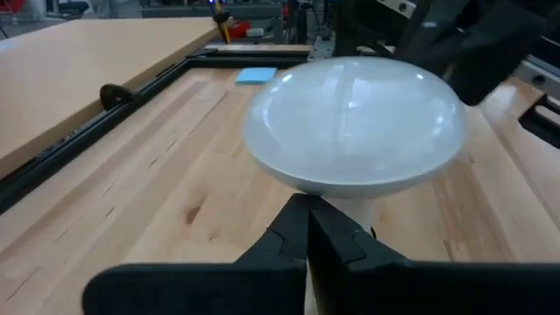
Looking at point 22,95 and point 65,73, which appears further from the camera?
point 65,73

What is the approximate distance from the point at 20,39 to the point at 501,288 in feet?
4.026

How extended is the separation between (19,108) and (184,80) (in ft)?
0.905

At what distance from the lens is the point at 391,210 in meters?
0.275

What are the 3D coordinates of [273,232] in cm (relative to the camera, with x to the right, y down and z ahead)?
(-0.2, 1.8, 7.3)

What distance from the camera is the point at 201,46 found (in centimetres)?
76.1

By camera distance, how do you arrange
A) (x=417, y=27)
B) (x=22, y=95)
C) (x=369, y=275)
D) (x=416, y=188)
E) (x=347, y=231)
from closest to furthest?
(x=369, y=275) → (x=347, y=231) → (x=417, y=27) → (x=416, y=188) → (x=22, y=95)

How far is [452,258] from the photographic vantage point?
0.759ft

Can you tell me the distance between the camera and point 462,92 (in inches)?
7.57

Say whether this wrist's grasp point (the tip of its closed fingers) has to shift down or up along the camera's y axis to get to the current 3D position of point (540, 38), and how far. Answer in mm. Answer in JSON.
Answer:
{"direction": "up", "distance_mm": 91}

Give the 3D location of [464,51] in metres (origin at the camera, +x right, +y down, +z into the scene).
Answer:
(0.111, -0.067, 0.171)

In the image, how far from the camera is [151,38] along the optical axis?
0.776 meters

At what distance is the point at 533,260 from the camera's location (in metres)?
0.226

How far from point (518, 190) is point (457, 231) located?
0.097 meters

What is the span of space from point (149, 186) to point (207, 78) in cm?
30.4

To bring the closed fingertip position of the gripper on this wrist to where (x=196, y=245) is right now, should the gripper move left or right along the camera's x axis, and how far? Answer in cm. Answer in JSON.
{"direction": "left", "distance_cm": 8.8}

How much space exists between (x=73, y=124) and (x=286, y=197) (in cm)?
38.2

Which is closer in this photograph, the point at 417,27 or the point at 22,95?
the point at 417,27

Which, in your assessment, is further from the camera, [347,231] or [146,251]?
[146,251]

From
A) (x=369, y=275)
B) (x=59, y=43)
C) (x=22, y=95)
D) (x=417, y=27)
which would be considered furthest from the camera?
(x=59, y=43)

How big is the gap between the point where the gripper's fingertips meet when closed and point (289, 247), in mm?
46

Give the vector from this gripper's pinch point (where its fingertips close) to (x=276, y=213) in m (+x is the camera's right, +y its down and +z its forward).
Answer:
(-0.016, 0.034, 0.170)

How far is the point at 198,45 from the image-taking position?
2.438 ft

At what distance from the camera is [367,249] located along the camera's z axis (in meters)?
0.064

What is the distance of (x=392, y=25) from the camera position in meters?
0.242

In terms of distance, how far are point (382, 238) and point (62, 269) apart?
0.286 metres

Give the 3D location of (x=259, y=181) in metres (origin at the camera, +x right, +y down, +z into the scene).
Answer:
(-0.026, 0.024, 0.318)
